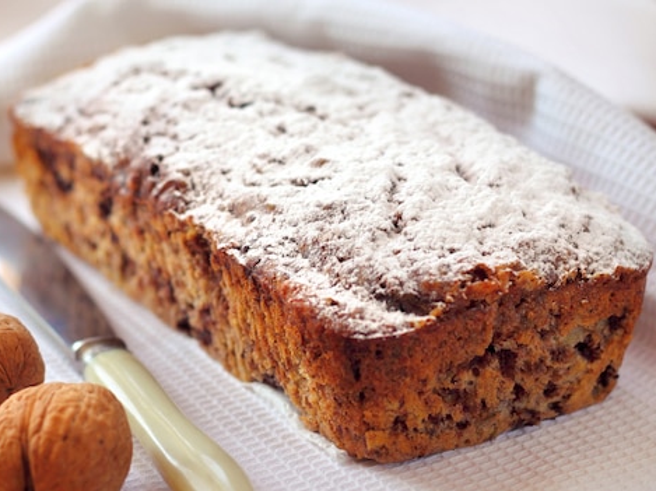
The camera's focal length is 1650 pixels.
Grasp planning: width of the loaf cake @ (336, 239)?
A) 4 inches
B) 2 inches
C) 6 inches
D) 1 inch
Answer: A) 4 inches
